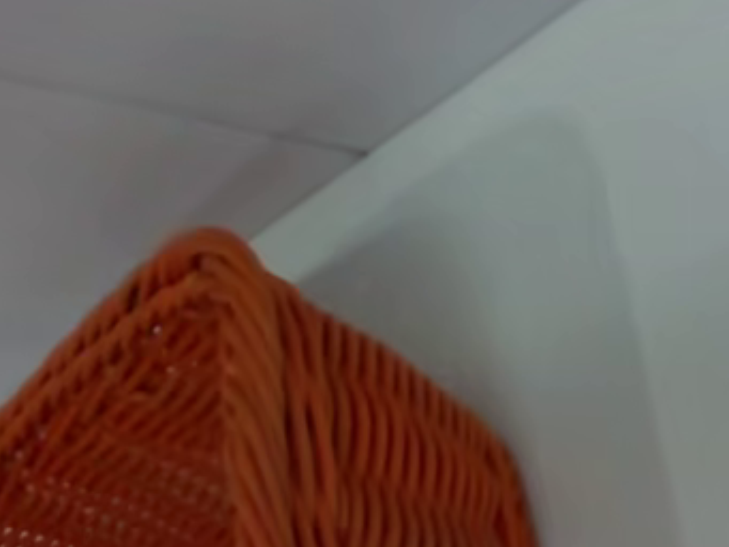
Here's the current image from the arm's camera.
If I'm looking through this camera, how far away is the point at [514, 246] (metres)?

around 0.337 metres

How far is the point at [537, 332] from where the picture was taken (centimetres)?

around 32.4 centimetres

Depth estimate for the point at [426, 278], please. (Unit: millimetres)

around 365 millimetres

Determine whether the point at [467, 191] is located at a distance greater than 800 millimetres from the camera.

no

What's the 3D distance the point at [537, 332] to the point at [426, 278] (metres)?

around 0.051 metres

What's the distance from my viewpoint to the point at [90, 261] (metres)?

around 0.453 metres

